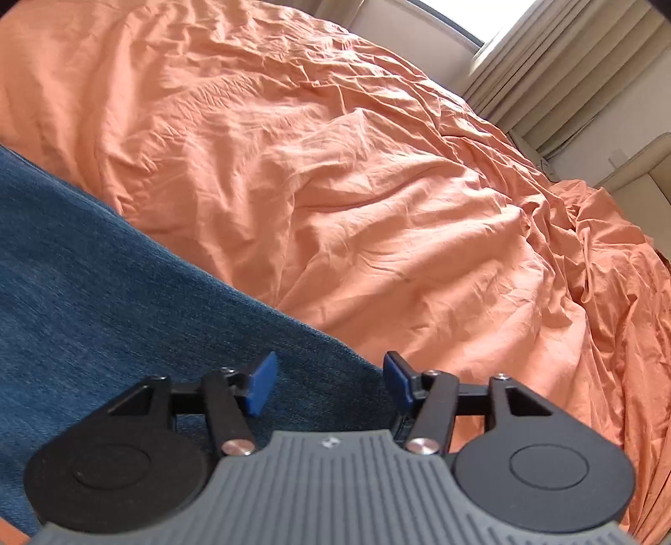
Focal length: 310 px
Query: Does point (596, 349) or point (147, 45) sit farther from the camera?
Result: point (596, 349)
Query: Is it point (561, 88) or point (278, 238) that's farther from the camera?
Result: point (561, 88)
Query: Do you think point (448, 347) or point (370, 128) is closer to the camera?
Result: point (448, 347)
